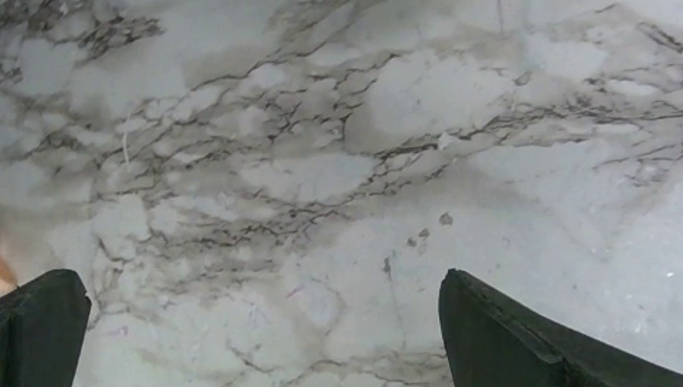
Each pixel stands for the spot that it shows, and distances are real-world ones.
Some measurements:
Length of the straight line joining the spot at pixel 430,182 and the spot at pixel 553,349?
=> Roughly 0.205m.
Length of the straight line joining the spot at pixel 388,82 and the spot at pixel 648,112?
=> Roughly 0.115m.
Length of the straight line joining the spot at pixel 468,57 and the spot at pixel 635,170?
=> Roughly 0.089m.
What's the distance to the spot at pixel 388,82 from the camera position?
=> Around 0.312m.
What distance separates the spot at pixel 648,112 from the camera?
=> It's 0.269m away.
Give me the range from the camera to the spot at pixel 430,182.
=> The spot at pixel 430,182 sits about 0.298m away.
